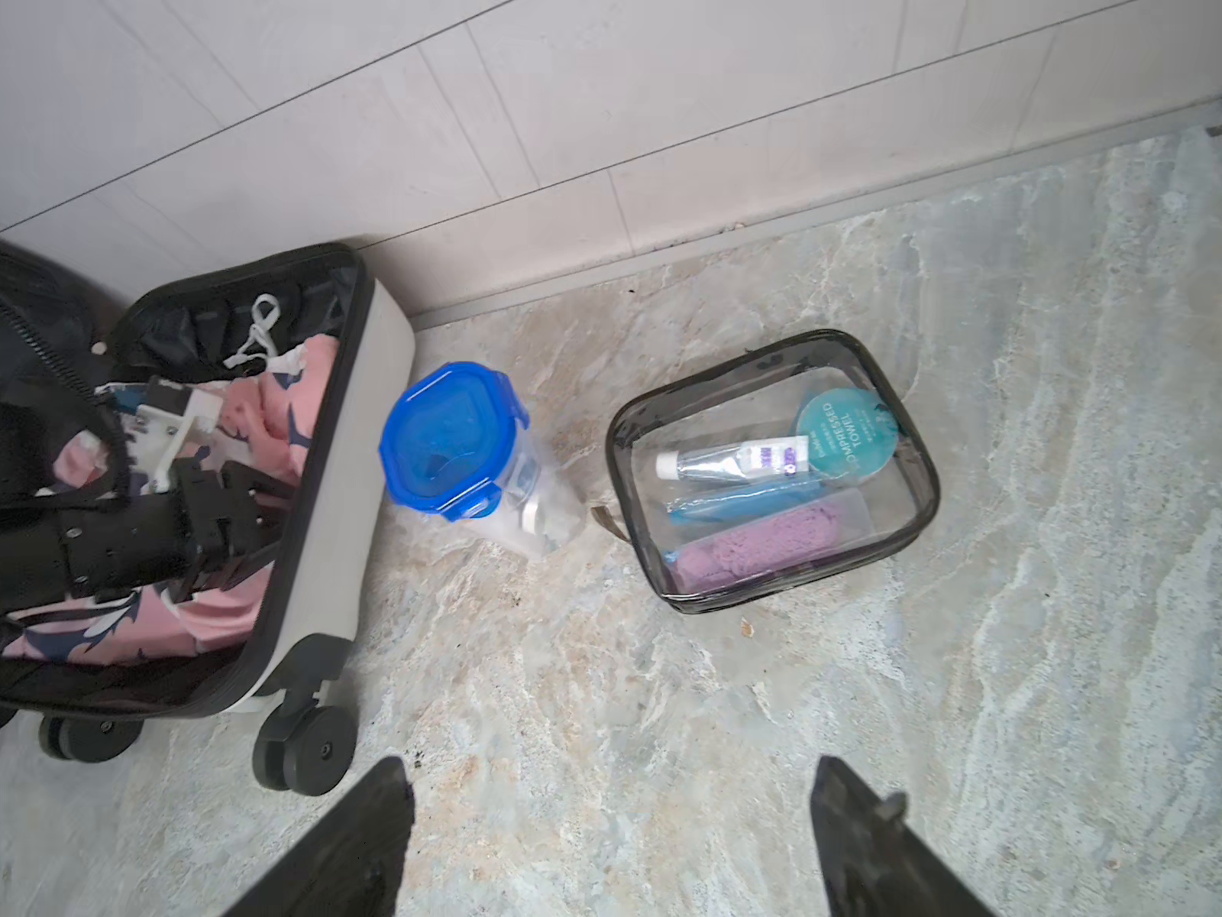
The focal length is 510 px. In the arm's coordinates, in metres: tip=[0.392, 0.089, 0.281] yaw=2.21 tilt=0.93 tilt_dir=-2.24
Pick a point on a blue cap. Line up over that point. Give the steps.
Blue cap: at (450, 434)
Going straight down, the gripper lands at: (733, 748)
Error right in the image ≈ -0.127 m
Error up in the image ≈ 0.156 m
Image right, in the arm's axes = (cos(yaw), sin(yaw)) = (cos(2.21), sin(2.21)) = (-0.597, 0.803)
Image up, in the arm's axes = (-sin(yaw), cos(yaw)) = (-0.803, -0.597)
Move = error right · image right + error up · image up = -0.127 · (-0.597, 0.803) + 0.156 · (-0.803, -0.597) = (-0.049, -0.195) m
Target = tip + move = (0.392, 0.089) + (-0.049, -0.195) = (0.343, -0.106) m
Length of the move = √((-0.049)² + (-0.195)²) = 0.201 m
Lined up before moving (within 0.02 m)? 0.201 ≥ 0.02, so no
